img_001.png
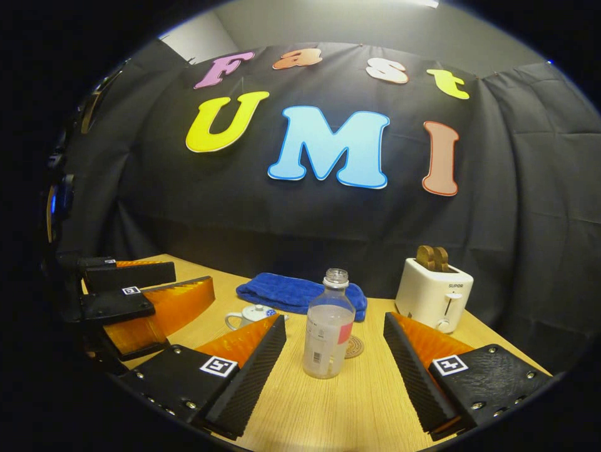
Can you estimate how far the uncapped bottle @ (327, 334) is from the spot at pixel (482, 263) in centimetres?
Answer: about 63.8cm
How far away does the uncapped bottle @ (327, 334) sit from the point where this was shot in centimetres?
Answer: about 19.7cm
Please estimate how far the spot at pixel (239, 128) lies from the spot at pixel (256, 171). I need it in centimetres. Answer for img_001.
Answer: about 20.4cm
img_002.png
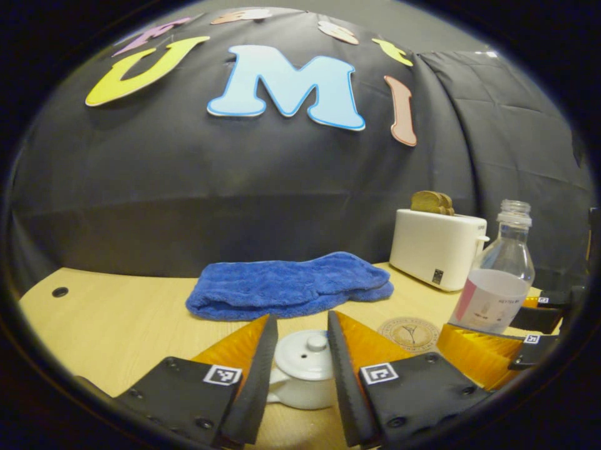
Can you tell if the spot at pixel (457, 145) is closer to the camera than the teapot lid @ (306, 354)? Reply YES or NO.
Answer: NO
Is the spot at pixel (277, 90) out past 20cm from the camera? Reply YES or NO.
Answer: YES
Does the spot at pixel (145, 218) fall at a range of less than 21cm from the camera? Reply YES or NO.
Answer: NO
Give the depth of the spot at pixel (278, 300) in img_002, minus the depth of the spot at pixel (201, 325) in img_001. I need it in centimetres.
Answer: -5.5cm
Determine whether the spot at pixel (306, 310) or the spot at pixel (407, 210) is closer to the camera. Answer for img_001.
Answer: the spot at pixel (306, 310)
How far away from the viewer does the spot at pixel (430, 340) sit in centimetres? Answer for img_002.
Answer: about 17.3cm
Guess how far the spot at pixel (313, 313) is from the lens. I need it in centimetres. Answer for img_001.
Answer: about 21.0cm
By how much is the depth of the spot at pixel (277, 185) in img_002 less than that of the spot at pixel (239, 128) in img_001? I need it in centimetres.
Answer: 18.8cm
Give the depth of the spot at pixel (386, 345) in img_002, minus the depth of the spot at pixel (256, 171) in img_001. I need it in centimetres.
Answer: -50.2cm
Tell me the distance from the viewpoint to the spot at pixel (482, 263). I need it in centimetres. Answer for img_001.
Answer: about 45.6cm
